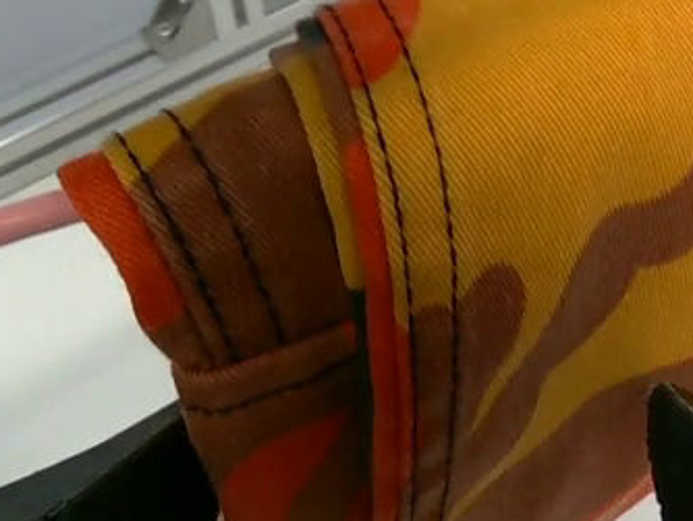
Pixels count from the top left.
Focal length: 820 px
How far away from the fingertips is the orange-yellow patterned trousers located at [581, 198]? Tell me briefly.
5.5 cm.

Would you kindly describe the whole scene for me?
A piece of fabric patterned in yellow, brown and orange-red, with dark double stitching, fills most of the view and seems to be draped over a pink rod. Dark shapes, probably parts of the gripper, show at the lower left and right edges. Behind it are a pale metal frame and a white surface.

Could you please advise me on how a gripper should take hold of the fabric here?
Pinch a thick, stitched fold firmly and lift gently so the cloth doesn't snag or slip.

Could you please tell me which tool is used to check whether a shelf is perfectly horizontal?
A spirit level

